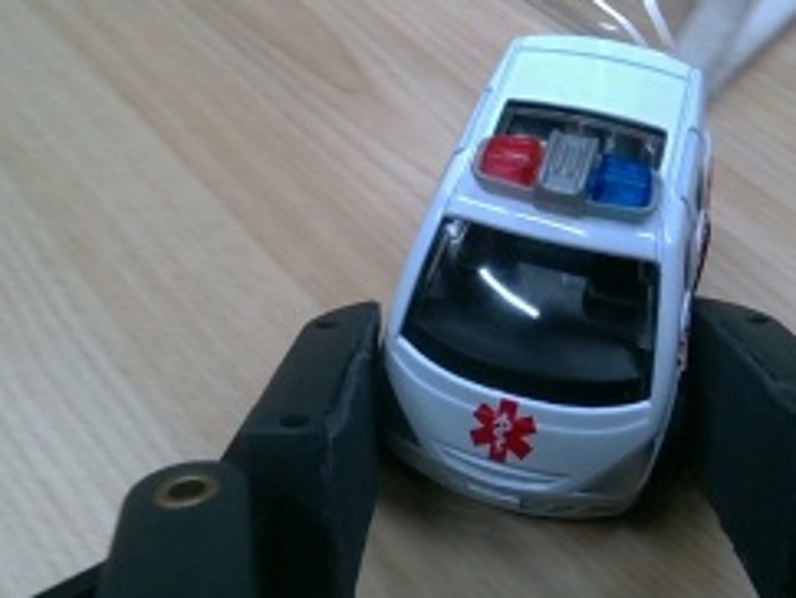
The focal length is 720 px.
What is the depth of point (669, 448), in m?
0.095
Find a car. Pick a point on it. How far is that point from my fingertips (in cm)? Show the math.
Where the fingertips would meet: pixel (532, 347), depth ≈ 11.2 cm
Car: pixel (537, 330), depth ≈ 8.5 cm
Forward = object depth − fingertip depth = 8.5 − 11.2 = -2.7 cm
Right of the fingertips ≈ -0.2 cm
Down from the fingertips ≈ -0.4 cm
Total distance = √(forward² + right² + down²) = √((-2.7)² + (-0.2)² + (-0.4)²) = 2.7 cm
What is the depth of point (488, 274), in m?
0.088
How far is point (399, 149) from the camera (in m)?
0.144
